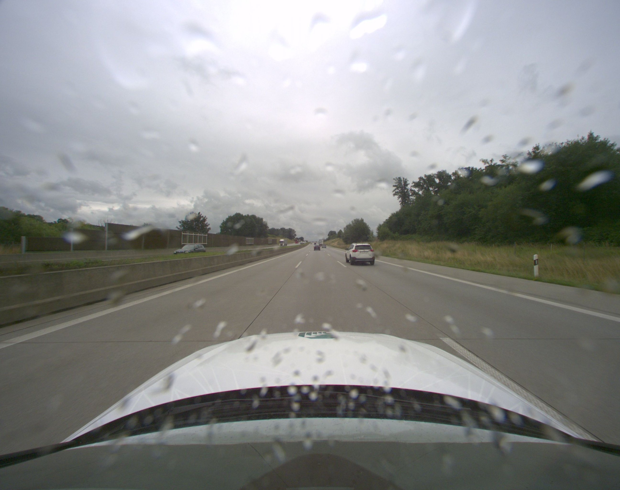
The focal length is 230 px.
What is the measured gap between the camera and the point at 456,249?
2792 centimetres

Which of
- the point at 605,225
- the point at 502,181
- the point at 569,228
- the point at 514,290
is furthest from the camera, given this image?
the point at 502,181

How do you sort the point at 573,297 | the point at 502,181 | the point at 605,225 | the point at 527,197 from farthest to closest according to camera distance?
the point at 502,181 > the point at 527,197 > the point at 605,225 > the point at 573,297

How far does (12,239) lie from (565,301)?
165 ft

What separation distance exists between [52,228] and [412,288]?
5864 centimetres

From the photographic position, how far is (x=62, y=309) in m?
5.77

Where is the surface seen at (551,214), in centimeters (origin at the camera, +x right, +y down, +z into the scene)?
(2650, -314, 2588)

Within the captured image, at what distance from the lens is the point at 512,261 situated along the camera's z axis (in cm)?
1666

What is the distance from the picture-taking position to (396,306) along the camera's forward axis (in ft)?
18.8

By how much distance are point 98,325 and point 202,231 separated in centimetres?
5820

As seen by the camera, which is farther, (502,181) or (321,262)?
(502,181)

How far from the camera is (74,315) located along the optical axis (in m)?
5.21

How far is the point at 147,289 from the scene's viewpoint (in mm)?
8573

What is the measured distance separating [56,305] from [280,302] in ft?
17.7

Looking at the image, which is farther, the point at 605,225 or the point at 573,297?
the point at 605,225

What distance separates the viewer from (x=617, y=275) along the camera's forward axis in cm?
1102

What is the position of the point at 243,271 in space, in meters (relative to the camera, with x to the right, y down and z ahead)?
(-4.30, 1.66, 14.06)

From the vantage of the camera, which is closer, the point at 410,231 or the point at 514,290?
the point at 514,290

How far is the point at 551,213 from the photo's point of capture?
84.9ft

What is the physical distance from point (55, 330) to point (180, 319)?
6.81 feet

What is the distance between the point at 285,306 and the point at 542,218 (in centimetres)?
3495

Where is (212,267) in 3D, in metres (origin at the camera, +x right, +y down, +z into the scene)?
(-6.23, 1.43, 14.16)

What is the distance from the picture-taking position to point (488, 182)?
46616 millimetres
